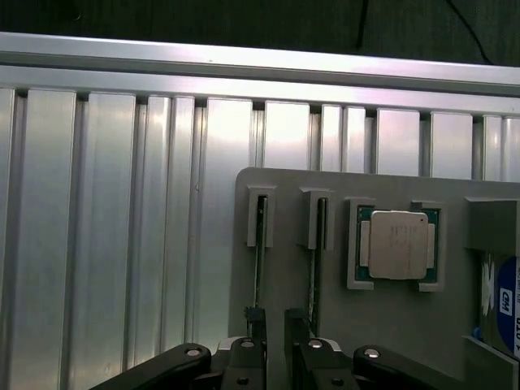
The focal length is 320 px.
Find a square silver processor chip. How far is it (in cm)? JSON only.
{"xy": [398, 256], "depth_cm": 20.1}
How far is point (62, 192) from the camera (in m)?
0.212
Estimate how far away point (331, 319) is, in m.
0.210
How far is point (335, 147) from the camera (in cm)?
22.4
